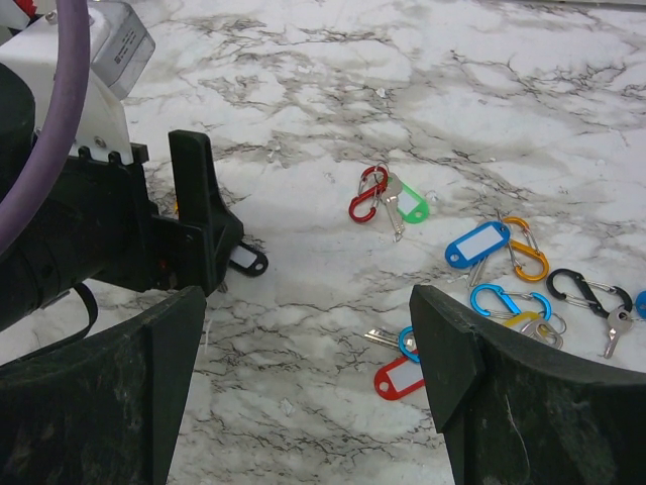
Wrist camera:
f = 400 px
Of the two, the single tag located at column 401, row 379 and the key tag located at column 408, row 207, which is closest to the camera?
The single tag
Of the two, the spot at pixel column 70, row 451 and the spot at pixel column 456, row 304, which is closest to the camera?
The spot at pixel column 70, row 451
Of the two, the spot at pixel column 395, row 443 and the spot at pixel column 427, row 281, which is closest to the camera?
The spot at pixel column 395, row 443
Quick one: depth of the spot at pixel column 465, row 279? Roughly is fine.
282 mm
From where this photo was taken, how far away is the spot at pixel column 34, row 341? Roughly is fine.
312 mm
